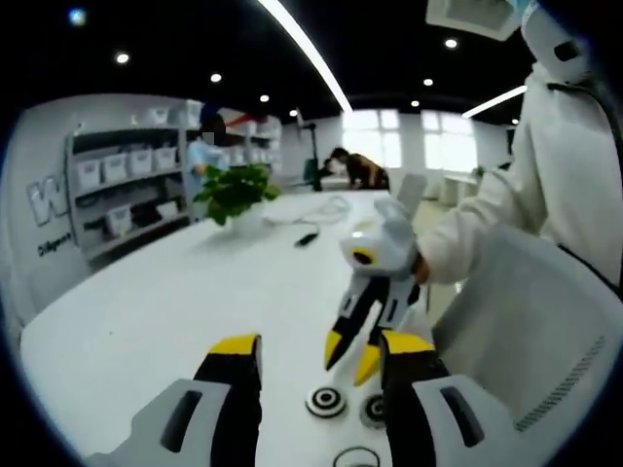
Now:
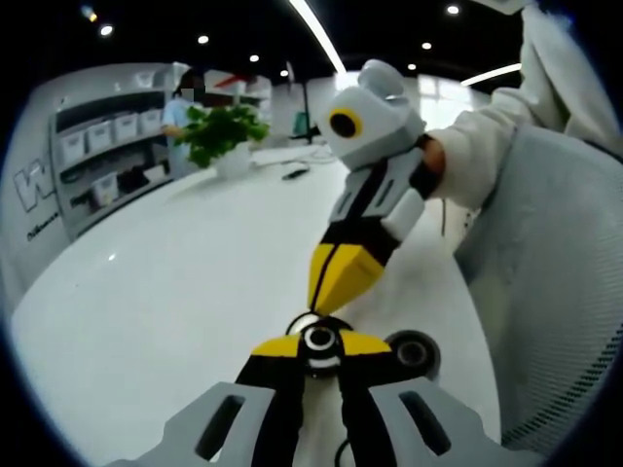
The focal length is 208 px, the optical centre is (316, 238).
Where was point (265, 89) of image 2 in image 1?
[274, 128]
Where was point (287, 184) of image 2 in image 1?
[299, 250]
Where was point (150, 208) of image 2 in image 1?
[170, 259]
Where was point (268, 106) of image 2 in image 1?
[277, 146]
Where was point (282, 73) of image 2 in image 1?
[291, 113]
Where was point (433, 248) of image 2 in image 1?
[417, 324]
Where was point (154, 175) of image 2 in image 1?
[167, 211]
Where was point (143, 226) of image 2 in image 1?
[168, 281]
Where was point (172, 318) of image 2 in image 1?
hidden
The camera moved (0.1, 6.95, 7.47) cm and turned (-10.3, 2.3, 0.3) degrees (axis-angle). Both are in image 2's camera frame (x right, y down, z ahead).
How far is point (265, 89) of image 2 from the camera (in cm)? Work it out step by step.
In image 1: (274, 128)
Lens distortion: too large to triangulate
Depth ≈ 345.9 cm
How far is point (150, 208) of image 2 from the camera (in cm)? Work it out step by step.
In image 1: (170, 259)
Lens distortion: too large to triangulate
Depth ≈ 52.6 cm
